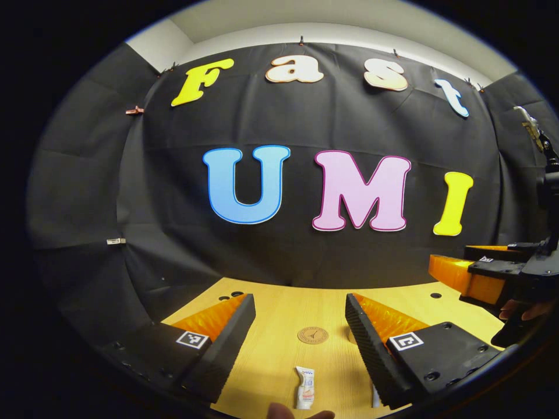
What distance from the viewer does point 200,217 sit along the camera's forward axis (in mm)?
717

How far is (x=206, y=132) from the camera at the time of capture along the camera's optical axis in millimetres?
654

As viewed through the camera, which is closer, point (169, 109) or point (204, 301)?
point (204, 301)

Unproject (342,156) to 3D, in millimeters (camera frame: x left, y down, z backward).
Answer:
(-207, -208, -584)

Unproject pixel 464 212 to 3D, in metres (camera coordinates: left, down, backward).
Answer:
(-0.767, 0.007, -0.494)

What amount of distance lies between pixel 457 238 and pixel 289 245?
755 millimetres

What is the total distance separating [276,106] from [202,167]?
0.38 m

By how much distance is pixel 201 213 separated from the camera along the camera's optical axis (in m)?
0.71

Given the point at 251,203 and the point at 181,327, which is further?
the point at 251,203

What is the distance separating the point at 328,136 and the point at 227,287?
0.77 metres

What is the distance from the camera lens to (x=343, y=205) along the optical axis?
0.62 meters

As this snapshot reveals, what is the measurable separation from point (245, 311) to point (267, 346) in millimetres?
421

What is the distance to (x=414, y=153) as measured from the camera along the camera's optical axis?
1.727ft

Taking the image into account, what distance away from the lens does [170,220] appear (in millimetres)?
722

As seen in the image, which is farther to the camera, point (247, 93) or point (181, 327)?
point (247, 93)

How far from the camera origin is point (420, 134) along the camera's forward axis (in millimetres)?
498

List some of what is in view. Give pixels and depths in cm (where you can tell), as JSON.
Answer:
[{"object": "round brown coaster", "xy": [312, 335], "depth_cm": 42.3}, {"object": "toothbrush", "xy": [374, 400]}, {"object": "white toothpaste tube", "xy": [304, 388]}, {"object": "wooden desktop", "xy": [280, 355], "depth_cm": 34.1}]

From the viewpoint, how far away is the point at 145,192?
2.262 feet
